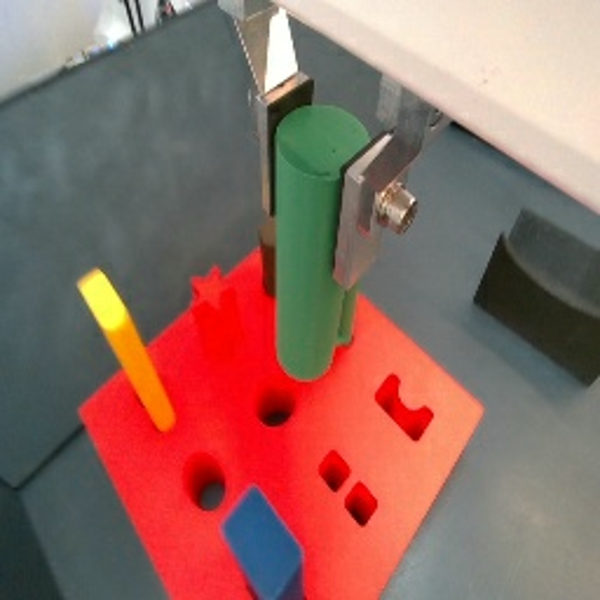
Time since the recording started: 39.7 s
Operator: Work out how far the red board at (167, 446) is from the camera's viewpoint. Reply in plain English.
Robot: It's 27.9 cm away.
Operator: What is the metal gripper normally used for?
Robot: It is used to grasp and hold objects so they can be moved.
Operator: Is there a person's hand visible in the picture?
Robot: No
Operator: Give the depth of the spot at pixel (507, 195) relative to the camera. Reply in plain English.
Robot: 48.4 cm from the camera.
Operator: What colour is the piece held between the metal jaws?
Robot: Green
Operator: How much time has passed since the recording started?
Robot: 39.7 s
